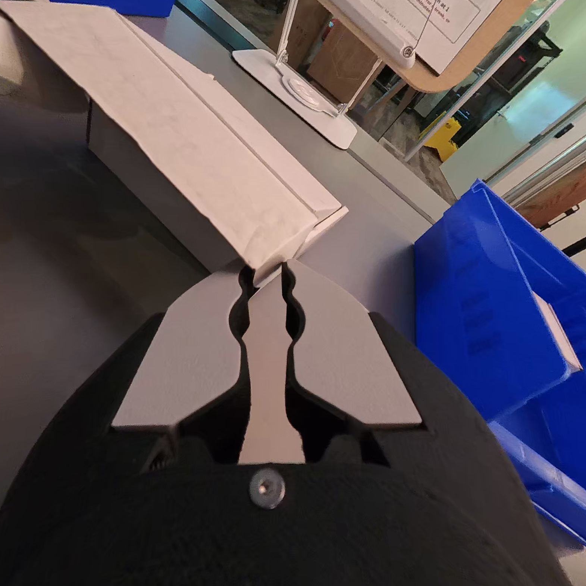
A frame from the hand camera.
<question>Who's farther from the camera here, point (64, 350) or point (214, 63)? Answer in a sentence.</question>
<answer>The more distant is point (214, 63).</answer>
<question>Between point (253, 372) and point (431, 387), which is at greater depth? Answer in a sentence.</question>
<answer>It's point (253, 372).</answer>
<question>Point (267, 312) from point (64, 350), distance (mm)? Tell me briefly.</question>
<answer>Looks like 116 millimeters.</answer>
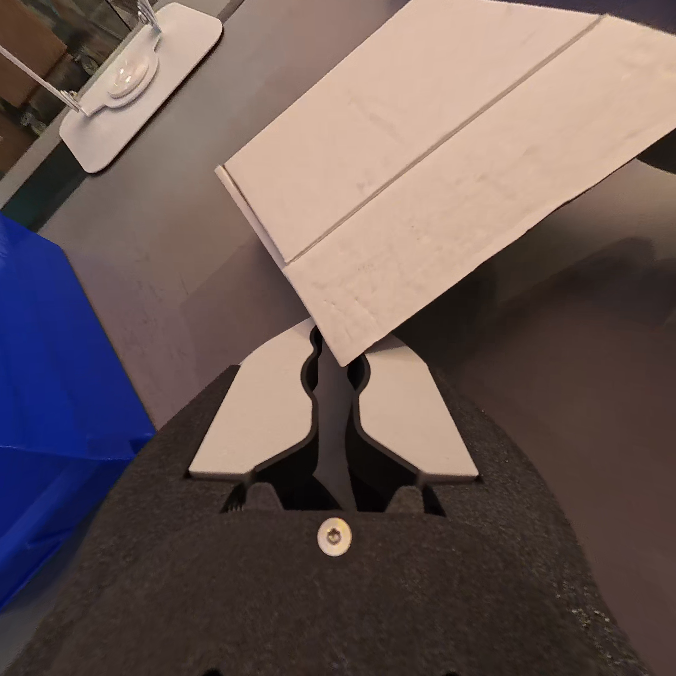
<question>Who's farther from the camera here, point (613, 520) or point (37, 295)? Answer in a sentence.</question>
<answer>The more distant is point (37, 295).</answer>
<question>Between point (320, 152) and point (481, 291), which is at greater depth? Answer in a sentence.</question>
<answer>It's point (481, 291).</answer>
<question>Point (613, 520) from point (37, 295), distance (mm)? Tell me briefly.</question>
<answer>Looks like 365 millimeters.</answer>
